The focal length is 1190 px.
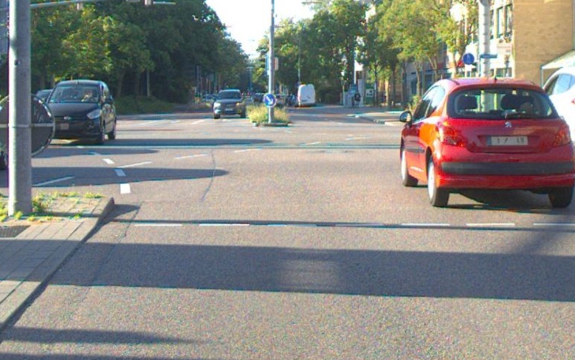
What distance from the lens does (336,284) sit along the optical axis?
9.04m

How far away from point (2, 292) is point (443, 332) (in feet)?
10.6

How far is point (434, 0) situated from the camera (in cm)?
7707

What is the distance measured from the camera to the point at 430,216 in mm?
13094

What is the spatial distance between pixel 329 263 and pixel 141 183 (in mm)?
7995

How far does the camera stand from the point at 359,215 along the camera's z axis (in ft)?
43.4

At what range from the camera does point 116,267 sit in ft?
32.1

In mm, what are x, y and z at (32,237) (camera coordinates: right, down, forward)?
(-2450, 526, 11573)

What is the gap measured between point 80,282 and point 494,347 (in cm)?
351

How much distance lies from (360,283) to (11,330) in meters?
2.82

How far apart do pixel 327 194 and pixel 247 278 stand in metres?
6.48

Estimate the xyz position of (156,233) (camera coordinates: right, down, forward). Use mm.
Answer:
(-1298, 496, 11873)

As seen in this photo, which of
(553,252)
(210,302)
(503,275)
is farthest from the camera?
(553,252)

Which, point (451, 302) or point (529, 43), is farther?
point (529, 43)

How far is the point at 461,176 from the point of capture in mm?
13081

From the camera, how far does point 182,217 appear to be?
1325 centimetres

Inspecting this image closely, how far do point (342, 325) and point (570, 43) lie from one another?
7077cm

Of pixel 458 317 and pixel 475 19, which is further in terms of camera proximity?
pixel 475 19

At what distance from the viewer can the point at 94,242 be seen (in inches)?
440

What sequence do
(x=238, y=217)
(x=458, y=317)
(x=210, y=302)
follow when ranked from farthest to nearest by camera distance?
(x=238, y=217)
(x=210, y=302)
(x=458, y=317)

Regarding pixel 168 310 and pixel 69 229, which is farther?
pixel 69 229

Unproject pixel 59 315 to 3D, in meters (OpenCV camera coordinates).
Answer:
(-1.49, 0.83, 7.88)

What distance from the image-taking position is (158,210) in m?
13.9
